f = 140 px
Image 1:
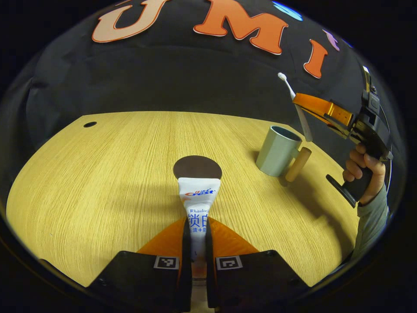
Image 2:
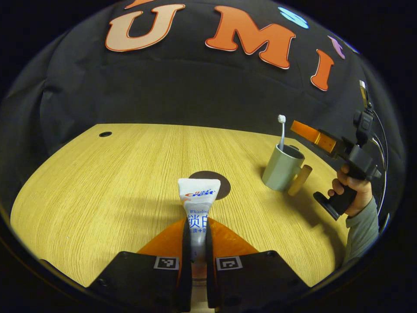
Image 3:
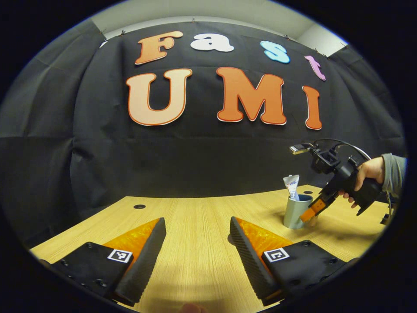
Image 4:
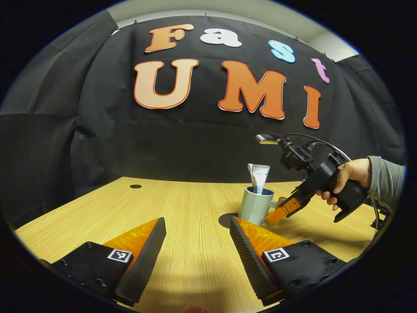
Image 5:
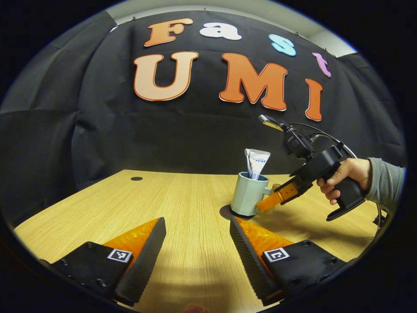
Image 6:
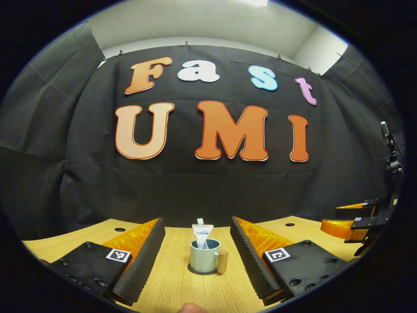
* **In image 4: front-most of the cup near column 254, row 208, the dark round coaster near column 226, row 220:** the cup
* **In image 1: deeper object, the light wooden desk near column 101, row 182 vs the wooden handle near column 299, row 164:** the wooden handle
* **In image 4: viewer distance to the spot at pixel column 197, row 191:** 0.601 metres
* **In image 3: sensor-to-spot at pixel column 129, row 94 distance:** 0.540 metres
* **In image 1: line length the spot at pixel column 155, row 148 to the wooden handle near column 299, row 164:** 0.310 metres
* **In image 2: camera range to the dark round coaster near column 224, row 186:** 0.275 metres
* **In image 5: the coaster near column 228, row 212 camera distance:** 0.368 metres
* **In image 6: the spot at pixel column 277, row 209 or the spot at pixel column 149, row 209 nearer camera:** the spot at pixel column 149, row 209
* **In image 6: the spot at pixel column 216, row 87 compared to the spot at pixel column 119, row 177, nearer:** the spot at pixel column 119, row 177
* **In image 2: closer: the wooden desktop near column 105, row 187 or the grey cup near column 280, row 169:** the wooden desktop
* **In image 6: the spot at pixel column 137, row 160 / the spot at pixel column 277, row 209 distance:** 0.850 metres
